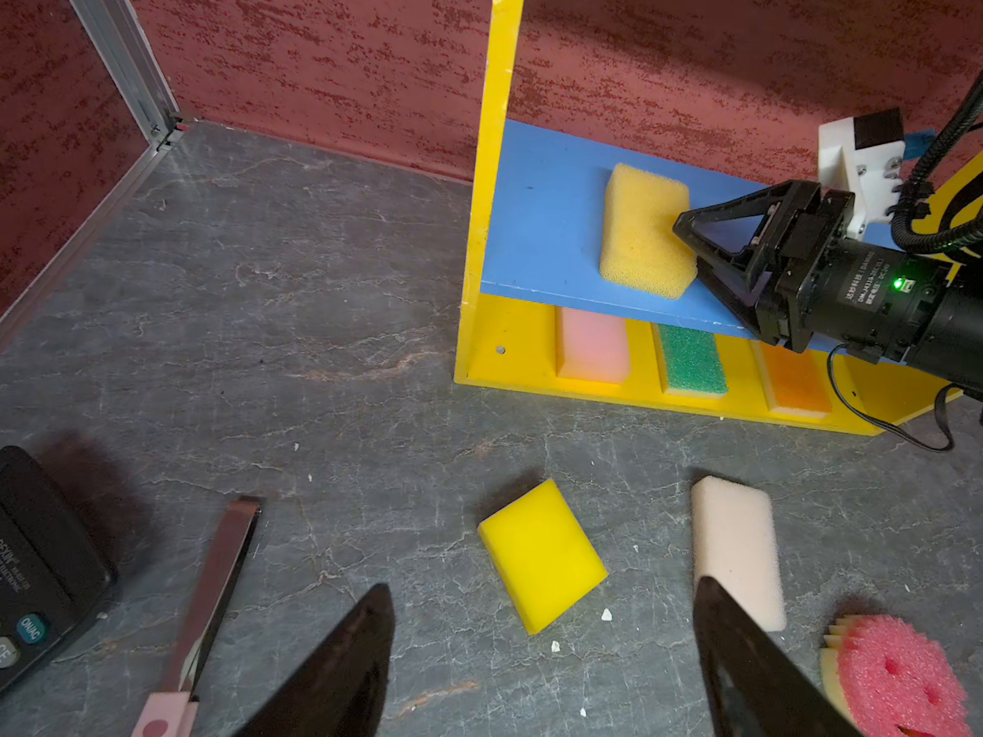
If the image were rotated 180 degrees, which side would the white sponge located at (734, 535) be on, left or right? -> left
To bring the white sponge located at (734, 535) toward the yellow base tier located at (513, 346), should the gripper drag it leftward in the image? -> yes
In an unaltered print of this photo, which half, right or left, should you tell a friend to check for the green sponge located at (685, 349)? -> right
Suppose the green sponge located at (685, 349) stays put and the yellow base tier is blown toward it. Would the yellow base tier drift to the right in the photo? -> yes
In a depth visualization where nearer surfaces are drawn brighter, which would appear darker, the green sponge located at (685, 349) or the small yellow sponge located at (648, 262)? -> the green sponge
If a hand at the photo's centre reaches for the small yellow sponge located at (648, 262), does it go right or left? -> right
